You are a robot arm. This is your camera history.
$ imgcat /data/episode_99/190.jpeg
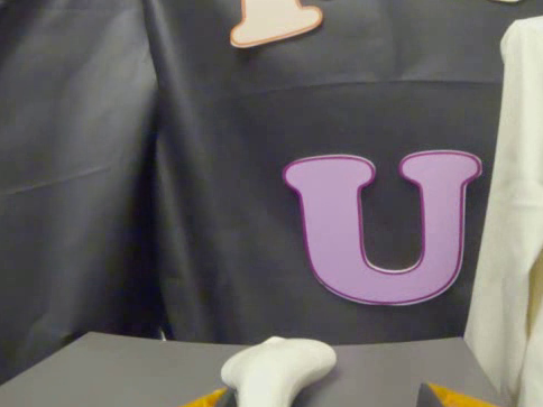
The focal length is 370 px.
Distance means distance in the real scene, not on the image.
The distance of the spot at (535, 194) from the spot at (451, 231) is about 14 inches.
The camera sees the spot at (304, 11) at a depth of 24 inches.
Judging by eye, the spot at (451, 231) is 23 inches from the camera.
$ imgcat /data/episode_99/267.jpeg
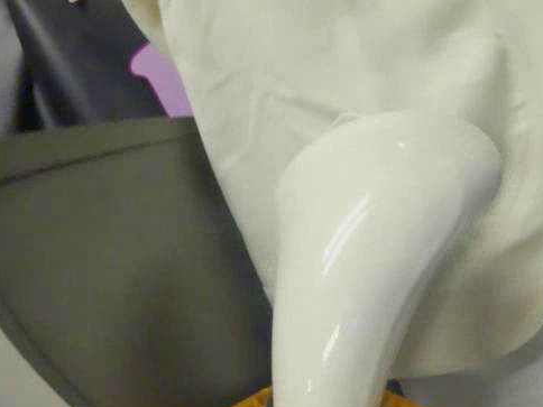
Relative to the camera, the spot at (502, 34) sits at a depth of 5 inches.
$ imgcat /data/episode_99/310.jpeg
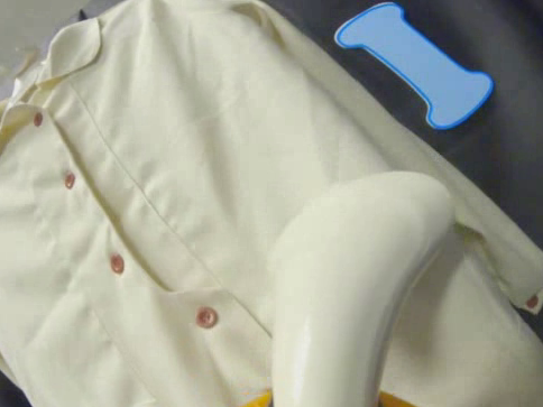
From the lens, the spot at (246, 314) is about 8 inches away.
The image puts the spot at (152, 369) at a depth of 8 inches.
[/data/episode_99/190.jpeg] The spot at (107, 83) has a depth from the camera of 24 inches.
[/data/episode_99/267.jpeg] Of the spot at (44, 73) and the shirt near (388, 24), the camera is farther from the spot at (44, 73).
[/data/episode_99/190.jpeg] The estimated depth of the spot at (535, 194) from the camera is 10 inches.
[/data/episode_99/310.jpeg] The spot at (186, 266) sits 9 inches from the camera.
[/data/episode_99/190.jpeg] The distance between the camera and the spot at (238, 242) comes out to 28 inches.
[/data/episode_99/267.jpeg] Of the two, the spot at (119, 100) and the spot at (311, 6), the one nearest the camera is the spot at (311, 6).
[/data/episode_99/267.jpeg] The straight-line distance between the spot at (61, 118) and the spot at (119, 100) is 6 inches.
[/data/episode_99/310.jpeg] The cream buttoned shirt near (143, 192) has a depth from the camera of 10 inches.
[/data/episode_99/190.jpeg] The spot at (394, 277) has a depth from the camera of 25 inches.
